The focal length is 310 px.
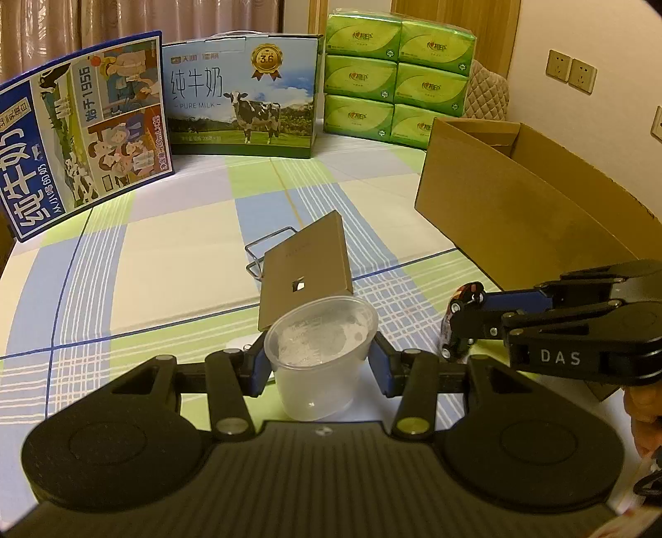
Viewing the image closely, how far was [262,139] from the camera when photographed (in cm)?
45.4

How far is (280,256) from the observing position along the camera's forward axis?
0.276 metres

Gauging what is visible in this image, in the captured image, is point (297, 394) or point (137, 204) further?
point (137, 204)

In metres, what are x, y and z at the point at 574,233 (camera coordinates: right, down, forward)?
(0.209, -0.024, 0.193)

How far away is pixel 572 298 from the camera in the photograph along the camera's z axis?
0.151m

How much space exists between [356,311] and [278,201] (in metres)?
0.262

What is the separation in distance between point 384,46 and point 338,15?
9.8 centimetres

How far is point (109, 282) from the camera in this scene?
261 millimetres

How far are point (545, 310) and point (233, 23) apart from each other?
141.6 centimetres

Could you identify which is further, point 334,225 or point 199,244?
point 199,244

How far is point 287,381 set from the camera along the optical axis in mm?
125

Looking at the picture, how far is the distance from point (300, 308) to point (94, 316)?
0.722 feet

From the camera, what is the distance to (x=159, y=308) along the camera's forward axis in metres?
0.248

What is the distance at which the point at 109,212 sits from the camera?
0.344m

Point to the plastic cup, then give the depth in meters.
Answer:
[321, 352], 0.142 meters

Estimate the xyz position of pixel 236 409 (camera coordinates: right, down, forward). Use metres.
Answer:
(-0.021, 0.036, 0.067)

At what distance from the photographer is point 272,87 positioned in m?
0.393

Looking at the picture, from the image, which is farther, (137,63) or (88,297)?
(137,63)
